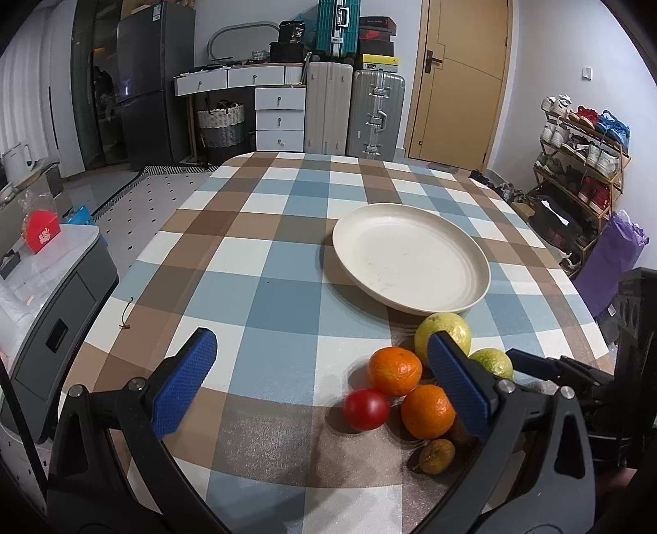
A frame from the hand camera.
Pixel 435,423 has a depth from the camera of 125 mm.
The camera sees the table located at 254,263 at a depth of 279 mm.
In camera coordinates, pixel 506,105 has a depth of 1615 mm.
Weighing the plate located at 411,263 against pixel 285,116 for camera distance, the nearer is the plate located at 411,263.
